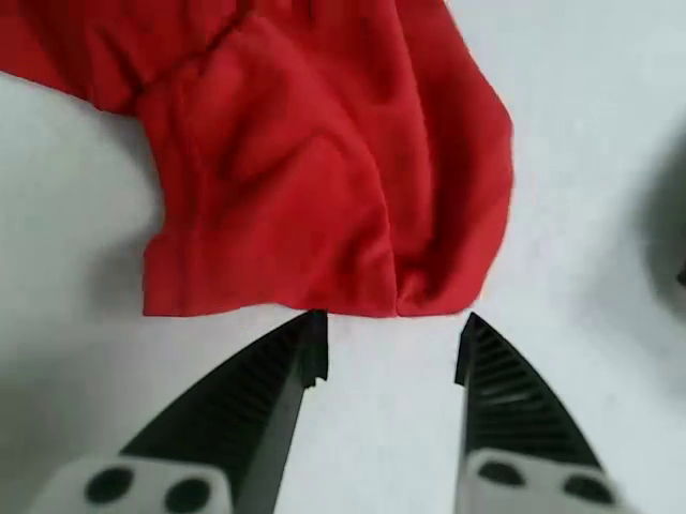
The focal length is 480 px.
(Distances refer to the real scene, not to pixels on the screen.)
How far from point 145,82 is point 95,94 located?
18 mm

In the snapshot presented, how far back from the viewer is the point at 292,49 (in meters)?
0.193

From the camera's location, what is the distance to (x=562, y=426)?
0.292ft

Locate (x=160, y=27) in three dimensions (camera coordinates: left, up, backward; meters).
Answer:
(0.073, 0.087, -0.183)

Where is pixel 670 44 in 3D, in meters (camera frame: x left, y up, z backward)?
(-0.166, 0.111, -0.251)

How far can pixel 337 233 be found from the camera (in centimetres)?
18.9

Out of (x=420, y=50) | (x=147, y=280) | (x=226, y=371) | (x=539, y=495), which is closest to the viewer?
(x=539, y=495)

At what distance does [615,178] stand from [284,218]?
15.8 cm

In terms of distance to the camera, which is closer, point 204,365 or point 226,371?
point 226,371

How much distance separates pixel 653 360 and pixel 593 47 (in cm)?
15.2

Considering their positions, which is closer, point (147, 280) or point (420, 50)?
point (147, 280)

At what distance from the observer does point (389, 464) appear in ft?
0.606

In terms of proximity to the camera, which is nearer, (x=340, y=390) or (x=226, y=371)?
(x=226, y=371)

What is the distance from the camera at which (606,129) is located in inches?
9.12

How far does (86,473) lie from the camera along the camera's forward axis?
0.073m

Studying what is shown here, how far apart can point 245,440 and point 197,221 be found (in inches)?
4.18

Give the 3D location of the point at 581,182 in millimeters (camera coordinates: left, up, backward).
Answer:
(-106, 35, -224)

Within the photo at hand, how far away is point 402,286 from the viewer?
0.188m

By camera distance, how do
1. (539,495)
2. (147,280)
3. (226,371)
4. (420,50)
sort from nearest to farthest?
(539,495) < (226,371) < (147,280) < (420,50)

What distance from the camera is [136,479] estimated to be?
0.073 m

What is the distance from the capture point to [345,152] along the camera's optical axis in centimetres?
19.2

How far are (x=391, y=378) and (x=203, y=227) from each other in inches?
3.62

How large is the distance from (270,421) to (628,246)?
0.647 feet
